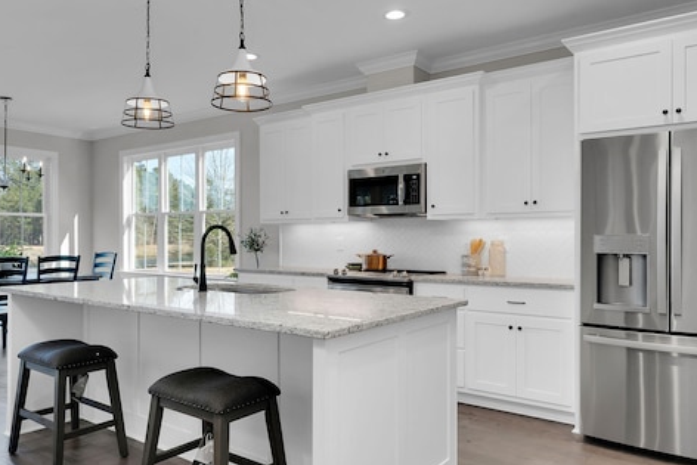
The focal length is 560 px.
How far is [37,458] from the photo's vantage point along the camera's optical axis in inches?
117

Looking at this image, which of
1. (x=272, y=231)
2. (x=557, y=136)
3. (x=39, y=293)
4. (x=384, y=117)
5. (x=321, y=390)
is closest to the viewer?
(x=321, y=390)

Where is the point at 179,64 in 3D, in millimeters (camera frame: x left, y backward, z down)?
(1496, -4866, -1487)

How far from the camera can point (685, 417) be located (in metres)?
3.13

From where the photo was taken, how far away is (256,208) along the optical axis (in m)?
6.15

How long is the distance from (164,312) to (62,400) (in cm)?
92

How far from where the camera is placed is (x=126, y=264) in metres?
7.58

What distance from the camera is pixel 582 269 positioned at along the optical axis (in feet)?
11.4

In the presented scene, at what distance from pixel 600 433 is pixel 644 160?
1.63 m

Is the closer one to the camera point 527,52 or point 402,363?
point 402,363

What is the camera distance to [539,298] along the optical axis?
382cm

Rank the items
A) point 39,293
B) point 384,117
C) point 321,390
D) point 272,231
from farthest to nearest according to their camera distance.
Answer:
point 272,231, point 384,117, point 39,293, point 321,390

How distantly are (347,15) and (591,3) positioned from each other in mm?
1600

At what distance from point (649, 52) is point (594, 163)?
69 cm

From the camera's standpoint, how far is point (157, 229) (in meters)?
7.28

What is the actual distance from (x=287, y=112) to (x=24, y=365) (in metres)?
3.33

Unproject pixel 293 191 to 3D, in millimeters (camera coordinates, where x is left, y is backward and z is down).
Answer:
(549, -5482, -407)

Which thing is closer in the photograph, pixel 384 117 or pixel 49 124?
pixel 384 117

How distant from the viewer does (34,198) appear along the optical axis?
24.6 ft

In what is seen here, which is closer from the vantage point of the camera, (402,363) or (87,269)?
(402,363)

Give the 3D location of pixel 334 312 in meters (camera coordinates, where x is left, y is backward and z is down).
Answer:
(0.06, -2.28, 0.32)

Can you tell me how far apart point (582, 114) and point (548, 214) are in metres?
0.83

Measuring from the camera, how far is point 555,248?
172 inches
